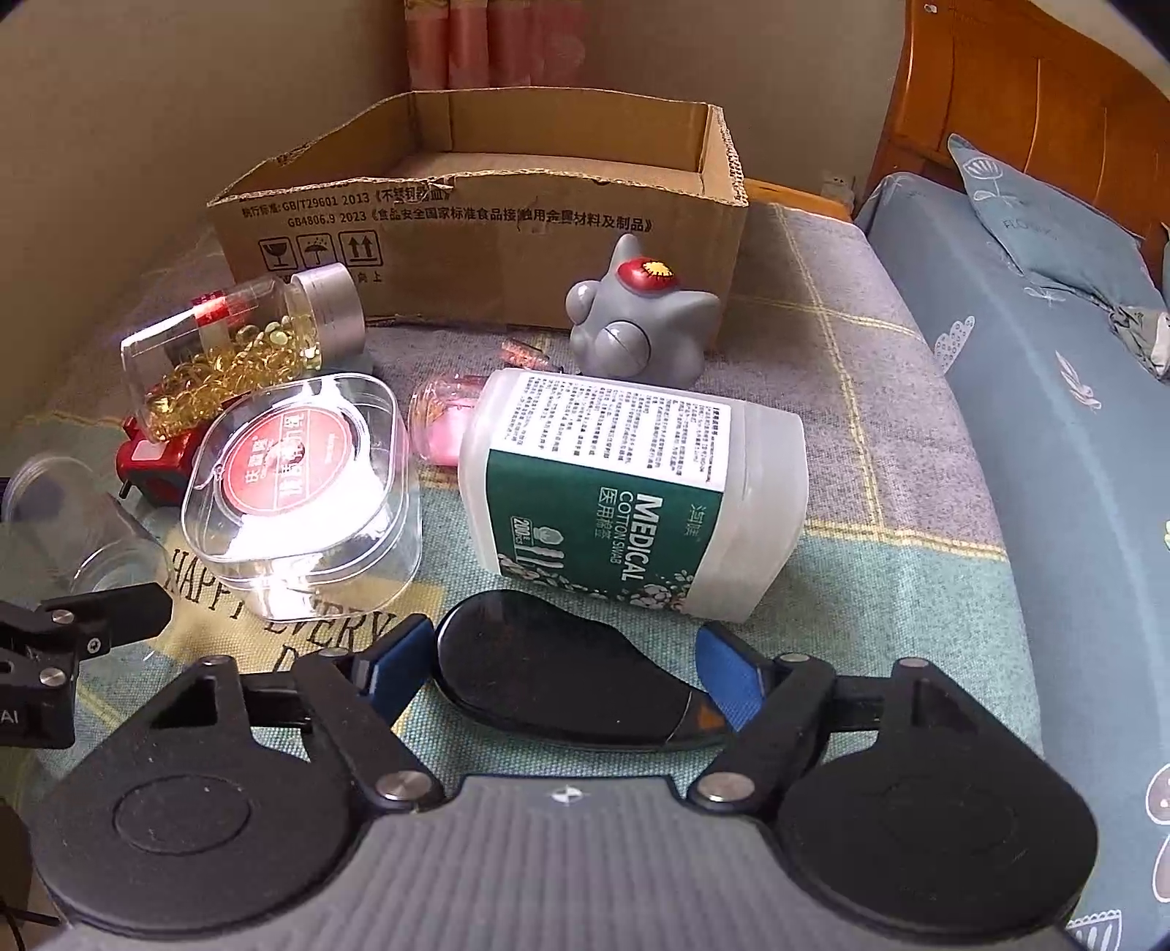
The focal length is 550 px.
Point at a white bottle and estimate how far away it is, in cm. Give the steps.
Position in the image: (651, 497)
Opposite edges: (459, 459), (802, 524)
Span in the image = sqrt((802 - 459)^2 + (524 - 459)^2) = 349 px
Physical span: about 8.1 cm
Depth = focal length * physical span / span in the image = 550 * 8.1 / 349 = 12.8 cm
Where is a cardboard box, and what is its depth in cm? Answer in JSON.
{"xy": [465, 206], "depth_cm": 19.2}
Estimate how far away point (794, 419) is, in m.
0.129
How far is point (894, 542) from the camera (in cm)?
18.1
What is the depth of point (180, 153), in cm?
29.8
